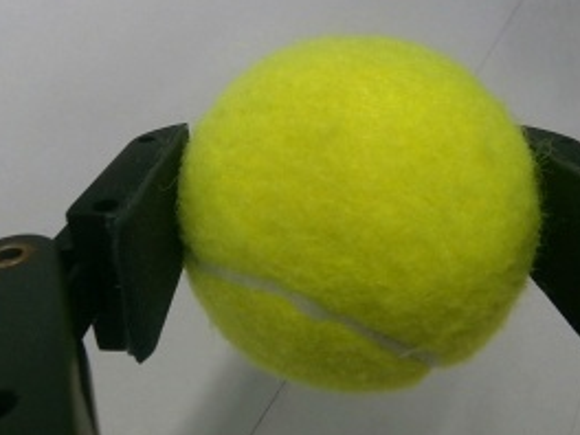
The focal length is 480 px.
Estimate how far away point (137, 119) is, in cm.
19.6
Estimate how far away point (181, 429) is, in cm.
14.8
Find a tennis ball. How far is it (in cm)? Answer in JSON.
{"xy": [359, 190], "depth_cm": 7.7}
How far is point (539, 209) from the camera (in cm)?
9.3
